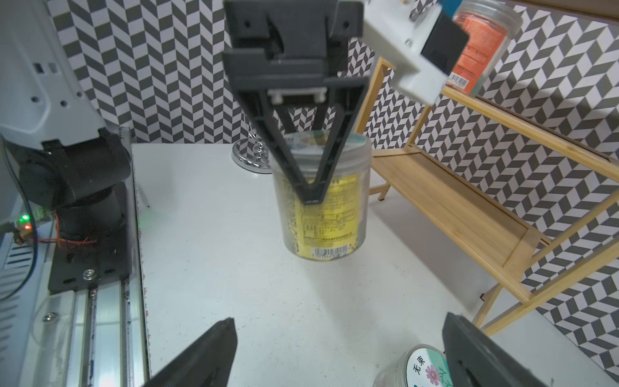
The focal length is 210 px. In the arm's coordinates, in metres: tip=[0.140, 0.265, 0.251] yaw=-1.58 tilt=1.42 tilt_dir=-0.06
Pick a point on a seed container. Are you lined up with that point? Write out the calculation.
Seed container: pixel (325, 218)
Going straight down, the gripper lands: below the image
Gap right in the image ~ 0.000 m
Gap up in the image ~ 0.077 m
Image right, in the arm's axes = (cos(yaw), sin(yaw)) = (cos(-1.58), sin(-1.58)) = (-0.009, -1.000)
Image up, in the arm's axes = (-sin(yaw), cos(yaw)) = (1.000, -0.009)
Move = gap right * image right + gap up * image up = 0.000 * (-0.009, -1.000) + 0.077 * (1.000, -0.009) = (0.077, -0.001) m
Target = tip + move = (0.140, 0.265) + (0.077, -0.001) = (0.217, 0.264) m
Length of the move = sqrt(0.077**2 + (-0.001)**2) = 0.077 m
Lined up (within 0.02 m)? 0.077 >= 0.02, so no
